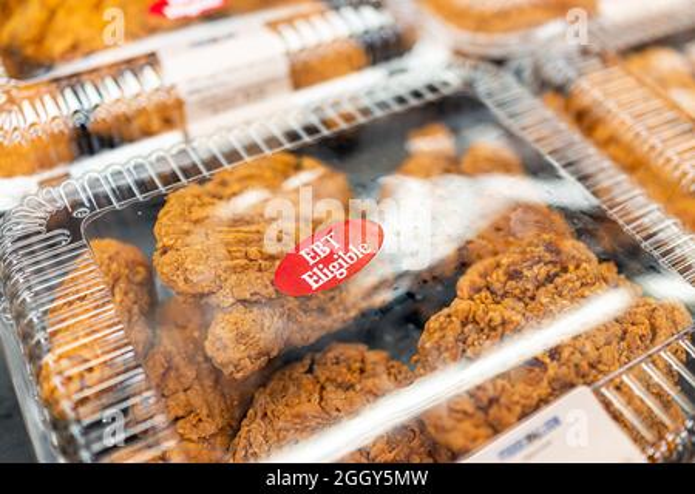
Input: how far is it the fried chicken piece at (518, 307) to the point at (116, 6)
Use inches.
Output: Estimated: 8.7 in.
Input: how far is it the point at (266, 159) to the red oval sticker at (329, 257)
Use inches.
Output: Estimated: 2.6 in.
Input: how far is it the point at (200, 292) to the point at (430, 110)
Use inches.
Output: Estimated: 5.9 in.
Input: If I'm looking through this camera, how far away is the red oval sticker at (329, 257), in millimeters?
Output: Maybe 416 mm.
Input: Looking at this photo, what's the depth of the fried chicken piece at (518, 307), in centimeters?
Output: 41.1 cm.
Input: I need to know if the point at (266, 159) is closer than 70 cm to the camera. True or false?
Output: True
